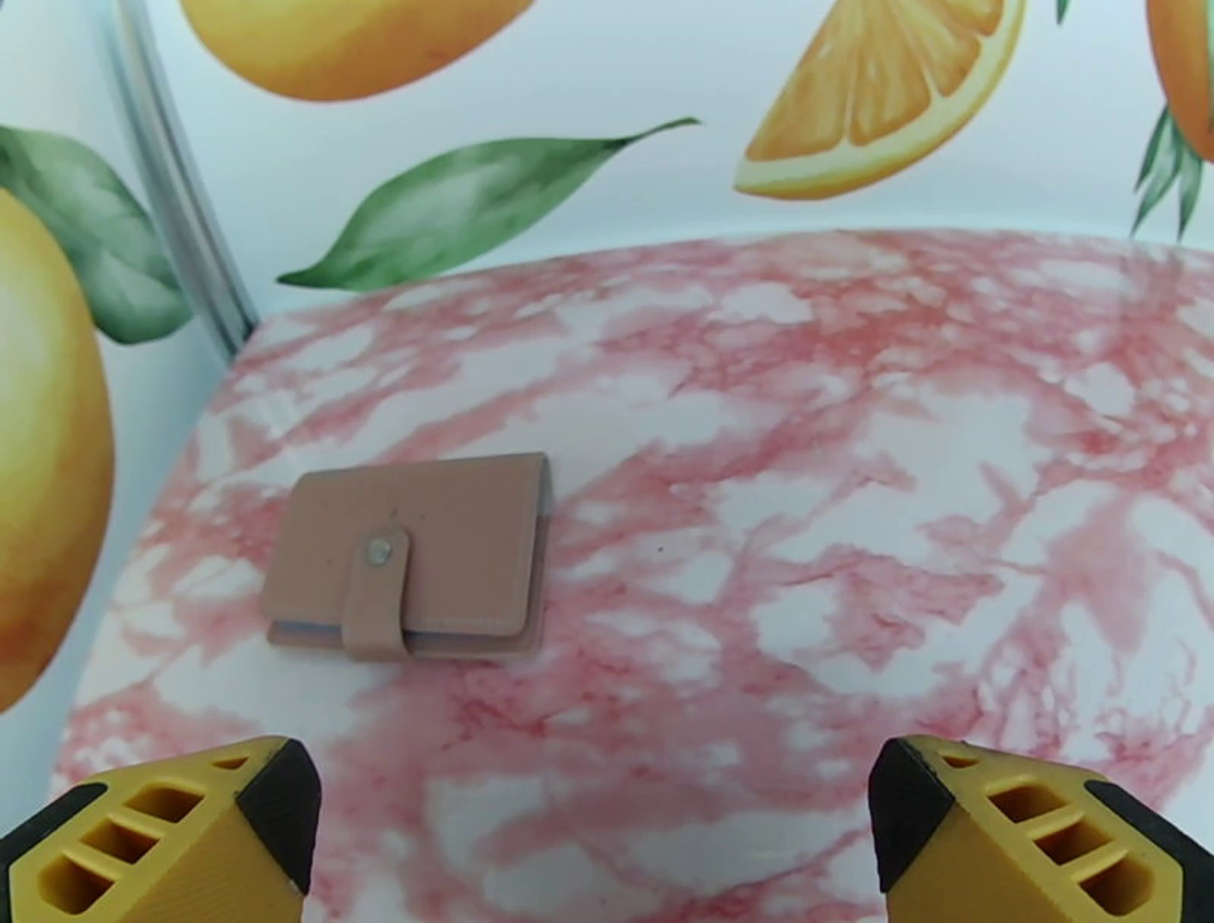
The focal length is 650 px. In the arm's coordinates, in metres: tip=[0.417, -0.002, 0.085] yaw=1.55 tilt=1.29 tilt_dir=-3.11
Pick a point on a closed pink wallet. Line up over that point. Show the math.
Closed pink wallet: at (410, 554)
Spot straight below the gripper: (650, 868)
Offset right in the picture: about -0.074 m
Offset up in the picture: about 0.100 m
Picture right, in the arm's axes = (cos(yaw), sin(yaw)) = (cos(1.55), sin(1.55)) = (0.021, 1.000)
Picture up, in the arm's axes = (-sin(yaw), cos(yaw)) = (-1.000, 0.021)
Move = offset right * picture right + offset up * picture up = -0.074 * (0.021, 1.000) + 0.100 * (-1.000, 0.021) = (-0.102, -0.072) m
New position = tip + move = (0.417, -0.002) + (-0.102, -0.072) = (0.315, -0.074) m
Length of the move = sqrt((-0.102)^2 + (-0.072)^2) = 0.125 m
Lined up to begin with (within 0.02 m)? 0.125 >= 0.02, so no
